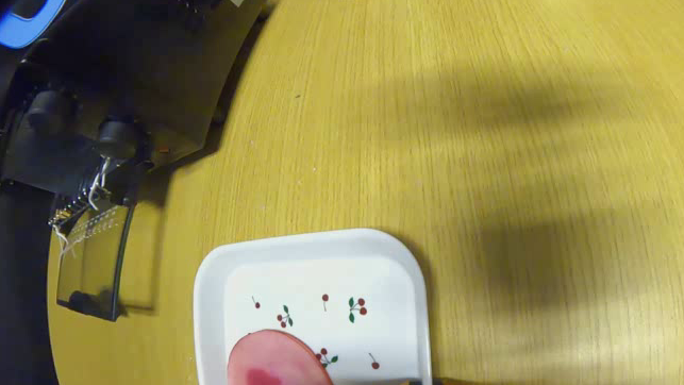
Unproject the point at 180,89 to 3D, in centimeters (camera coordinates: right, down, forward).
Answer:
(-13.1, -9.5, 24.2)

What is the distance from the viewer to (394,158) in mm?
182

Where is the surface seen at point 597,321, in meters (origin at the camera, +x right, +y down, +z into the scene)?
(0.101, 0.058, 0.103)

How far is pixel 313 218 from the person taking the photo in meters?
0.192

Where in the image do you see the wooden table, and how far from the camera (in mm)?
(594, 171), 128 mm

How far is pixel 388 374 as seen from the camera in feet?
0.455

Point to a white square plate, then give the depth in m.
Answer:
(323, 277), 0.174 m

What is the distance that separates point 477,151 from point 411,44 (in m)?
0.112

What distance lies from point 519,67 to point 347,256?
0.506 ft

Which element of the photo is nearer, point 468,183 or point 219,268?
point 468,183

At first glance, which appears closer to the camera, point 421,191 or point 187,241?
point 421,191

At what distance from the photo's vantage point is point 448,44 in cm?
20.2

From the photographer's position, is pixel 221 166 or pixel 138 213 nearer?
pixel 221 166

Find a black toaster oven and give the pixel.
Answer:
(168, 54)

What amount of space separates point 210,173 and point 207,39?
0.458 feet

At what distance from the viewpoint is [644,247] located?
0.341 feet

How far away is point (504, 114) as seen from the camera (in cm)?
16.2

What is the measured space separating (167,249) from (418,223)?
211 millimetres

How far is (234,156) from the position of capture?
10.00 inches

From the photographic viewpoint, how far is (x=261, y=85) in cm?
27.9
